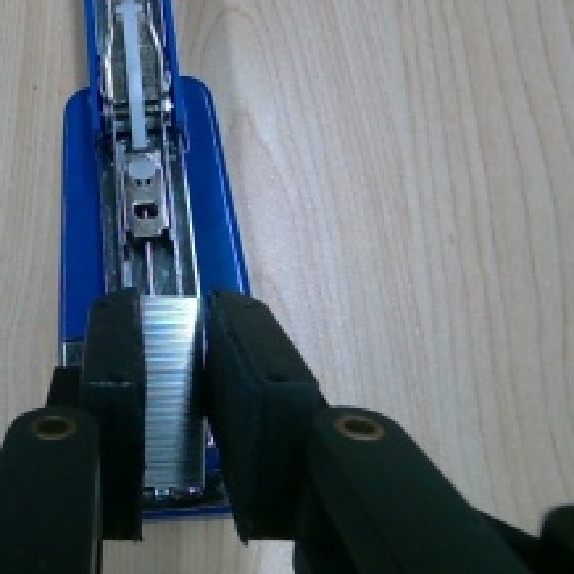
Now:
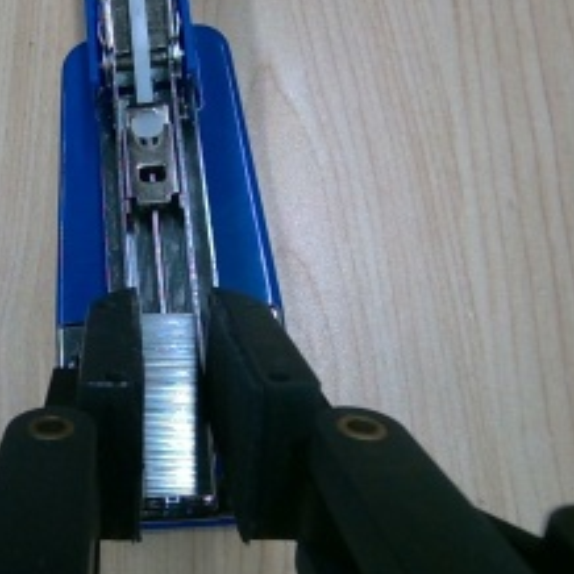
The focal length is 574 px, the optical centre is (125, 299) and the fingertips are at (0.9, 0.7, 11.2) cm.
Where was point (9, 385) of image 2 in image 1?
[15, 393]
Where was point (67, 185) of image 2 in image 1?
[68, 215]
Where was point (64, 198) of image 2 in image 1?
[66, 227]
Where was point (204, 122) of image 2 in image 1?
[189, 163]
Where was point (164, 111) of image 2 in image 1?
[156, 157]
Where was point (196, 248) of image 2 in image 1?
[183, 274]
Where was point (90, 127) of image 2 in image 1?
[90, 165]
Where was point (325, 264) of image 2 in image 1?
[293, 288]
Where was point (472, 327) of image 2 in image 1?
[418, 344]
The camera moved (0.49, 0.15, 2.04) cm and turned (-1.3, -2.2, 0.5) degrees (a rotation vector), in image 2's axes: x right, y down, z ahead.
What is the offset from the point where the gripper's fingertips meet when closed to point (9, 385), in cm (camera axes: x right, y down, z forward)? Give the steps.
Match in image 1: (15, 393)
Lens distortion: small
Without the rotation = (15, 393) rotated by (1.3, 2.2, -0.5) degrees = (39, 380)
Disparity in x = 39 - 9 = 30 px
Pixels from centre = 39 - 125 = -86 px
Depth = (focal length * move right - pixels from centre * move ahead) / disparity = (574 * 0.49 - (-86) * 2.04) / 30 = (281.26 - (-175.44)) / 30 = 456.7 / 30 = 15.2 cm
Right of the camera = (x - centre x) * depth / focal length = (9 - 125) * 15.2 / 574 = -3.1 cm
Down from the camera = (y - centre y) * depth / focal length = (385 - 299) * 15.2 / 574 = 2.3 cm
From the fingertips = (right, down, depth) - fingertips = (-3.1, 2.3, 15.2) - (0.9, 0.7, 11.2) = (-4.0, 1.6, 4.0) cm
Between the fingers? no
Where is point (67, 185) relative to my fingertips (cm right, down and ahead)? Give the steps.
Match in image 1: (68, 215)
Lens distortion: small
Without the rotation = (68, 215) rotated by (1.3, 2.2, -0.5) degrees = (89, 202)
Disparity in x = 89 - 67 = 22 px
Pixels from centre = 89 - 125 = -36 px
Depth = (focal length * move right - pixels from centre * move ahead) / disparity = (574 * 0.49 - (-36) * 2.04) / 22 = (281.26 - (-73.44)) / 22 = 354.7 / 22 = 16.1 cm
Right of the camera = (x - centre x) * depth / focal length = (67 - 125) * 16.1 / 574 = -1.6 cm
Down from the camera = (y - centre y) * depth / focal length = (185 - 299) * 16.1 / 574 = -3.2 cm
From the fingertips = (right, down, depth) - fingertips = (-1.6, -3.2, 16.1) - (0.9, 0.7, 11.2) = (-2.5, -3.9, 4.9) cm
Between the fingers? no
